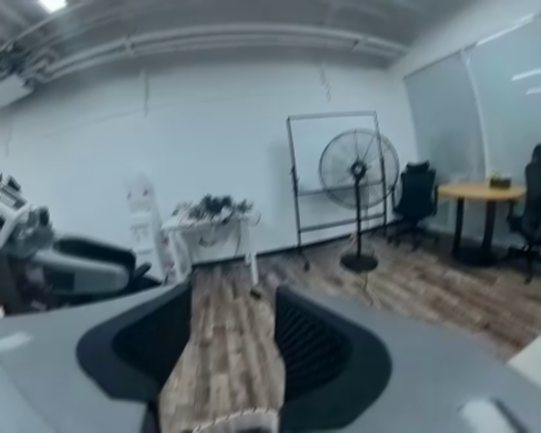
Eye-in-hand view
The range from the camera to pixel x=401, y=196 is 8.6 ft.
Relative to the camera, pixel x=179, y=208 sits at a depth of 6.3 ft.
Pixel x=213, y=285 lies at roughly 6.5 ft from the camera.
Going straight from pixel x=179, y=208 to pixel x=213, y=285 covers 3.0 ft.
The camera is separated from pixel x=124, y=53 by 4.1 ft.
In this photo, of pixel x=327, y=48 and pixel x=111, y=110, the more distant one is pixel x=327, y=48.
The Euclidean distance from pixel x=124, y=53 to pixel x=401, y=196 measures 13.0 ft.
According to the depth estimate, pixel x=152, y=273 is 6.4 ft from the camera.
